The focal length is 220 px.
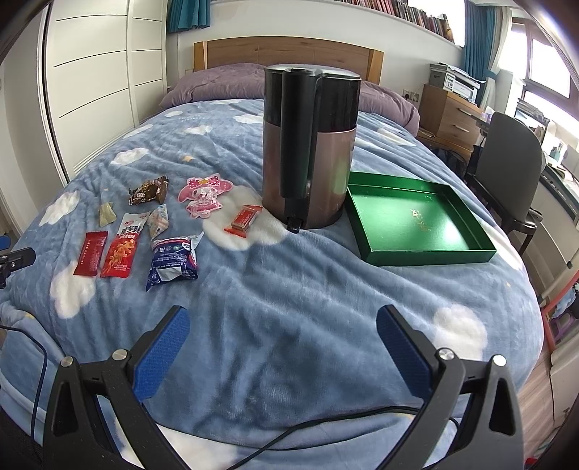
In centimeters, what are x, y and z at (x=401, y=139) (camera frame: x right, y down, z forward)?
(46.1, -39.8, 71.0)

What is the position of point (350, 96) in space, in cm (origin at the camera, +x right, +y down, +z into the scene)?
(8.1, -17.5, 21.8)

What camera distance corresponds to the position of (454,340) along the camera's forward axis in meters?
0.20

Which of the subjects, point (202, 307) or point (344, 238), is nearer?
point (202, 307)

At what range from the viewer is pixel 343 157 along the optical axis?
0.28m

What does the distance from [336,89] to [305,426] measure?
358mm

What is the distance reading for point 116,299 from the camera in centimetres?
23.0

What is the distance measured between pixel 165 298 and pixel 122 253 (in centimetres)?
12.4

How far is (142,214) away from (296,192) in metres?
0.29

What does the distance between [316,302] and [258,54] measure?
1896 mm

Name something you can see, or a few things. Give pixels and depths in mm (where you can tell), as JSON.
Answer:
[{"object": "bed", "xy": [289, 289], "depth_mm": 256}, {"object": "green tray", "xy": [415, 249]}]

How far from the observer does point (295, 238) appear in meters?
0.31

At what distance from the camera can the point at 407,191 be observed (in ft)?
1.45

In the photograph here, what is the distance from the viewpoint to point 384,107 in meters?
1.02

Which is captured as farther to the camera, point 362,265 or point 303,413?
point 362,265

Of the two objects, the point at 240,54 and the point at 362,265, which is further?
the point at 240,54

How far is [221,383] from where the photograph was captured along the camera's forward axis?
186 mm

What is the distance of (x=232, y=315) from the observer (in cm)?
22.8
